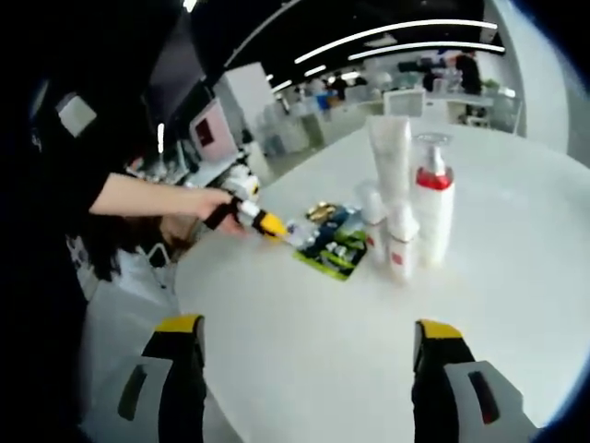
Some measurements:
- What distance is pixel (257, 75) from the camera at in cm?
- Roughly 330.3 cm from the viewpoint.
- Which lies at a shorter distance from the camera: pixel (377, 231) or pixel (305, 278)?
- That would be pixel (377, 231).
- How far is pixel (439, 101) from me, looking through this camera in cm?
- Around 137.0 cm.
